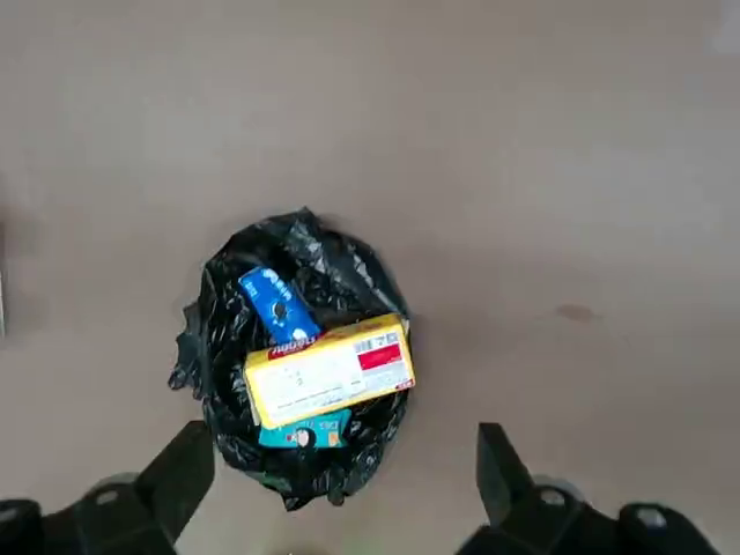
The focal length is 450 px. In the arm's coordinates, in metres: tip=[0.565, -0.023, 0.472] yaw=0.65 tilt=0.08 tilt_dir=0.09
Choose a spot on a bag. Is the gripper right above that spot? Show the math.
Bag: pixel (338, 274)
Where the gripper would land: (348, 269)
Offset right in the picture ≈ -0.012 m
Offset up in the picture ≈ -0.004 m
Picture right, in the arm's axes = (cos(yaw), sin(yaw)) = (cos(0.65), sin(0.65)) = (0.796, 0.605)
Picture up, in the arm's axes = (-sin(yaw), cos(yaw)) = (-0.605, 0.796)
Move = offset right * picture right + offset up * picture up = -0.012 * (0.796, 0.605) + (-0.004) * (-0.605, 0.796) = (-0.007, -0.010) m
New position = tip + move = (0.565, -0.023) + (-0.007, -0.010) = (0.558, -0.033) m
Distance to move = sqrt((-0.007)^2 + (-0.010)^2) = 0.012 m
Lined up (within 0.02 m)? 0.012 < 0.02, so yes
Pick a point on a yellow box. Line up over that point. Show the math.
Yellow box: pixel (304, 378)
Where the gripper would land: (348, 269)
Offset right in the picture ≈ -0.055 m
Offset up in the picture ≈ -0.134 m
Picture right, in the arm's axes = (cos(yaw), sin(yaw)) = (cos(0.65), sin(0.65)) = (0.796, 0.605)
Picture up, in the arm's axes = (-sin(yaw), cos(yaw)) = (-0.605, 0.796)
Move = offset right * picture right + offset up * picture up = -0.055 * (0.796, 0.605) + (-0.134) * (-0.605, 0.796) = (0.037, -0.140) m
New position = tip + move = (0.565, -0.023) + (0.037, -0.140) = (0.602, -0.163) m
Distance to move = sqrt(0.037^2 + (-0.140)^2) = 0.145 m
Lined up already (within 0.02 m)? 0.145 >= 0.02, so no
